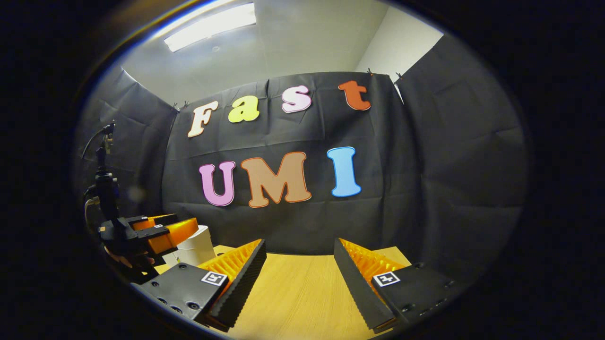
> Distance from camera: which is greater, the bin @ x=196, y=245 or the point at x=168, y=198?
The point at x=168, y=198 sits farther back.
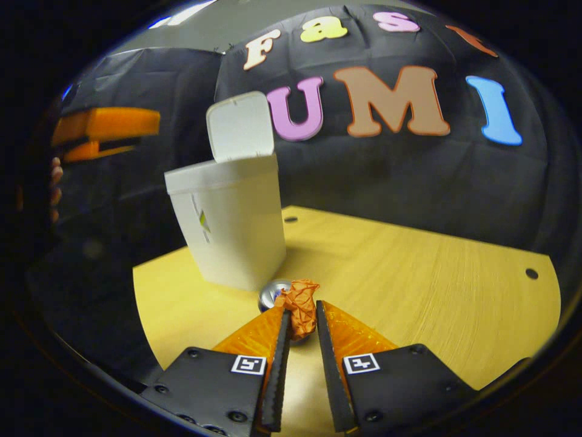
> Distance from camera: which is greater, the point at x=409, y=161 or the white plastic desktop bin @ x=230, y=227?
The point at x=409, y=161 sits farther back.
